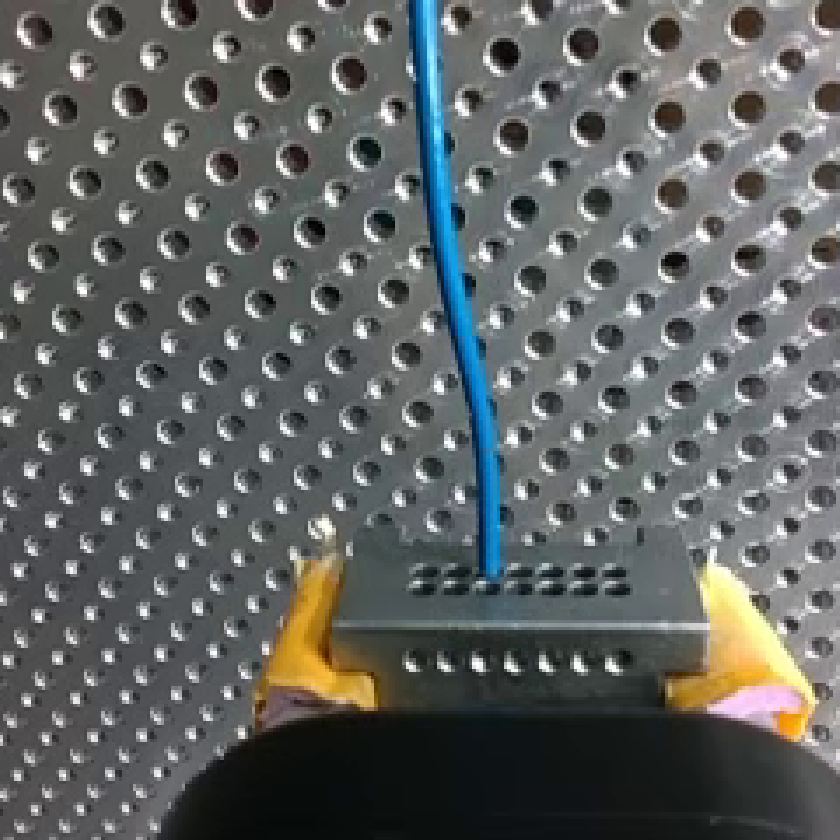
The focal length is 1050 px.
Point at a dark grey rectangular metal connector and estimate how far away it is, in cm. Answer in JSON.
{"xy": [568, 635], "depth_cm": 11.9}
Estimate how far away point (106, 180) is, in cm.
29.3
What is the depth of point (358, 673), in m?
0.124
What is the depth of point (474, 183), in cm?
28.6
